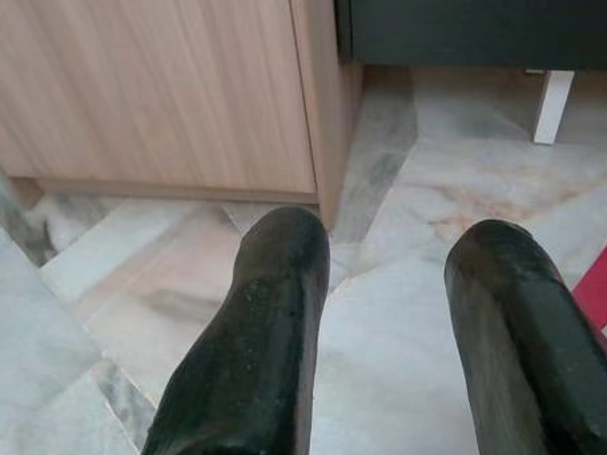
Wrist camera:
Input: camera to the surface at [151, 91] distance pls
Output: Maybe 29.9 inches.
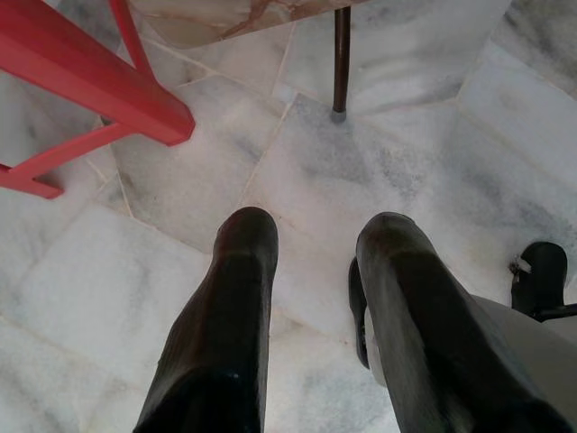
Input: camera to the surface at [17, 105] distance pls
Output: Maybe 28.1 inches.
